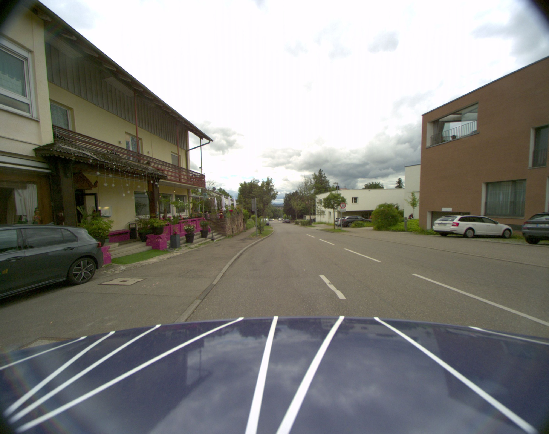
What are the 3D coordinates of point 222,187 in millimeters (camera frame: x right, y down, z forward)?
(-17244, -9587, 65265)

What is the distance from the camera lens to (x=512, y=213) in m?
13.6

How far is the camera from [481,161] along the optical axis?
15.0 metres

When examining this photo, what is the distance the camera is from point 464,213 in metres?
16.1

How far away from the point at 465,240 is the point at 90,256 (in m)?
17.9

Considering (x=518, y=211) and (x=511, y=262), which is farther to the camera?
(x=518, y=211)

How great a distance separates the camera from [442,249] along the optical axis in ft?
34.2

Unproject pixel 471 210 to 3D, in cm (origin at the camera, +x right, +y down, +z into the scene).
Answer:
(1594, -53, 1565)

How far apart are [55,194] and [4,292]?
12.0 feet

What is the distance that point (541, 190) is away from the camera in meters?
12.1

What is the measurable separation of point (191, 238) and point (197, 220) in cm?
284

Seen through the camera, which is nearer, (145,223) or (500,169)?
(145,223)

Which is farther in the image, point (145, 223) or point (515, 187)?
point (515, 187)

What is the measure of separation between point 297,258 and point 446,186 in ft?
56.6

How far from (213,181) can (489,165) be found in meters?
30.5

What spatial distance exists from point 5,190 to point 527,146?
24952 mm

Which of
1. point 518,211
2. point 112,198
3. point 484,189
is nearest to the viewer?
point 112,198

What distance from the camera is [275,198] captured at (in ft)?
78.1

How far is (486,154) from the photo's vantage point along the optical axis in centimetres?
1470

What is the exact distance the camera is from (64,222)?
19.5 feet

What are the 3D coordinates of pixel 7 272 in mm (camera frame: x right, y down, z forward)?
(-4688, 969, 3469)

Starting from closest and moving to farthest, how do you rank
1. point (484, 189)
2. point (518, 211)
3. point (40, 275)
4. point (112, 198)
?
point (40, 275) → point (112, 198) → point (518, 211) → point (484, 189)

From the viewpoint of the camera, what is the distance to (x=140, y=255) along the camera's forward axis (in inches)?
343
